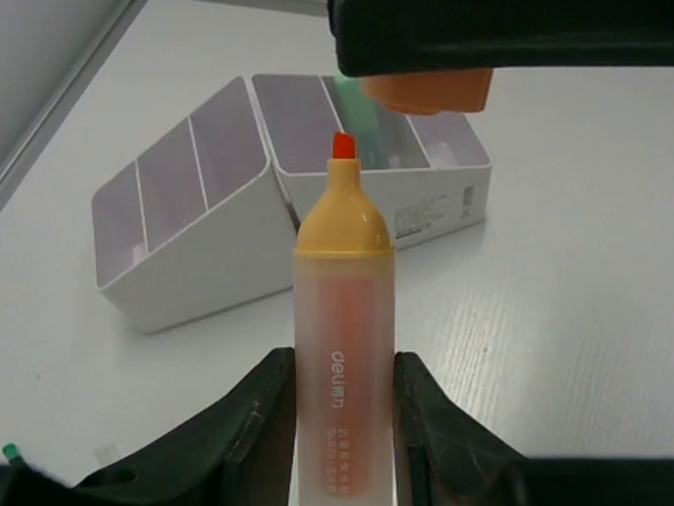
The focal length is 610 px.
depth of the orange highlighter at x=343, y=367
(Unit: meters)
0.141m
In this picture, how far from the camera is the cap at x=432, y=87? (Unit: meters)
0.108m
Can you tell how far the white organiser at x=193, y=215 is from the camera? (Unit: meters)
0.400m
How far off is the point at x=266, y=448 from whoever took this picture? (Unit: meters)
0.098m
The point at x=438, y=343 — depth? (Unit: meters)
0.438m
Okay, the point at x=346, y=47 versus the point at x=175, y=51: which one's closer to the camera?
The point at x=346, y=47
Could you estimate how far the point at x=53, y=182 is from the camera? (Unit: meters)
0.581m
